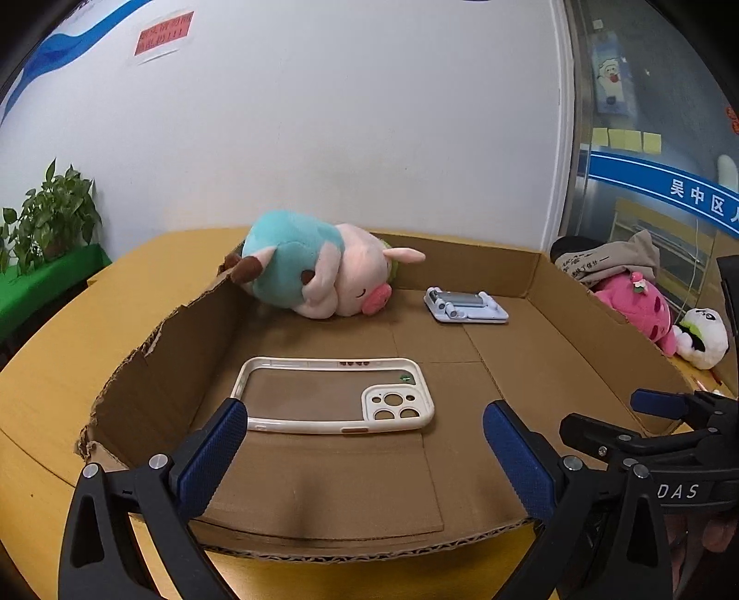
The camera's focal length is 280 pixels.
Query: Depth reading at the spot at pixel (x=389, y=189)? Reply in plain English.
Result: The spot at pixel (x=389, y=189) is at a depth of 76.2 cm.
Query: Does the gap between the lens and the spot at pixel (x=427, y=455) exceed 13 cm? Reply YES or NO.
Result: YES
Query: What distance separates the spot at pixel (x=462, y=342) from the camera? Reply in plain English.
Result: The camera depth at the spot at pixel (x=462, y=342) is 30.4 cm.
Query: Please report the distance between the lens and the spot at pixel (x=537, y=233). Reply in plain English.
Result: The spot at pixel (x=537, y=233) has a depth from the camera of 86.8 cm.
Query: If I'm looking through this camera, how far away is the spot at pixel (x=397, y=122)? Reply in plain English.
Result: The depth of the spot at pixel (x=397, y=122) is 65.7 cm.
Query: For this image, determine the depth of the spot at pixel (x=348, y=256). Reply in plain English.
Result: The depth of the spot at pixel (x=348, y=256) is 27.8 cm.
Query: What is the depth value of the spot at pixel (x=534, y=289)? Reply in plain English.
Result: The camera depth at the spot at pixel (x=534, y=289) is 41.2 cm.
